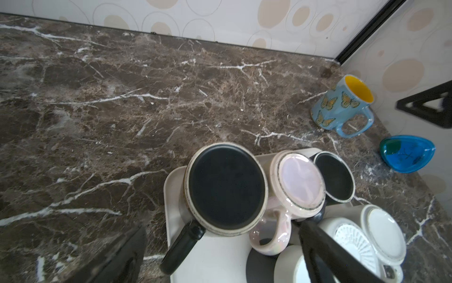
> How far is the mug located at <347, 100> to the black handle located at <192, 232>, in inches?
16.5
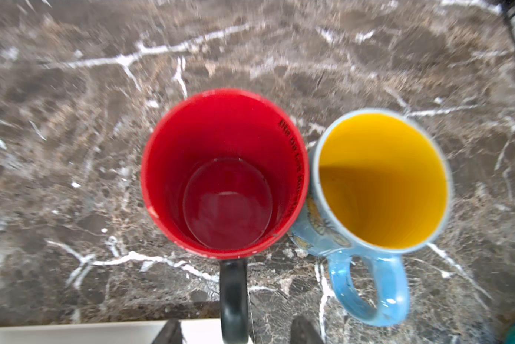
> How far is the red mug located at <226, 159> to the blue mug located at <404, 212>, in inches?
6.3
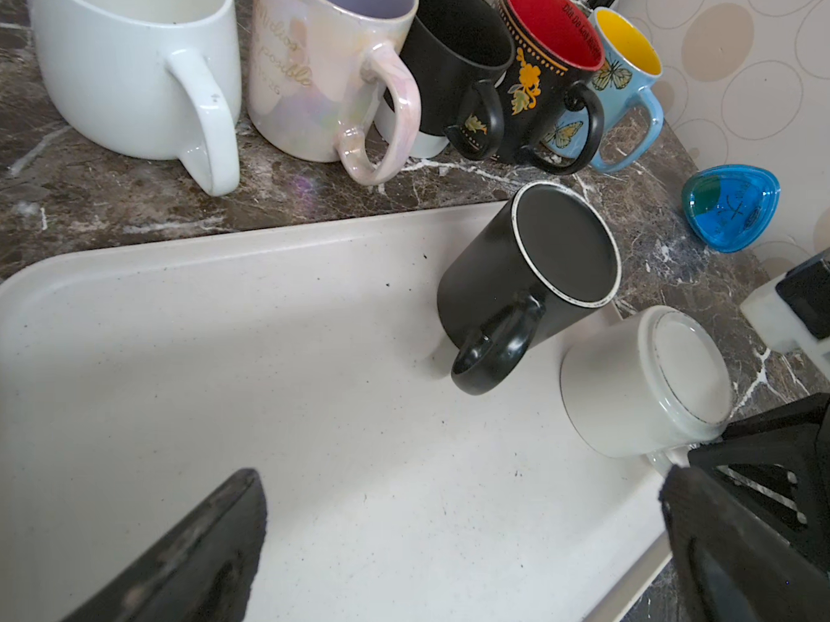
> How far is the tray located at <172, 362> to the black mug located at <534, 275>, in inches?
7.3
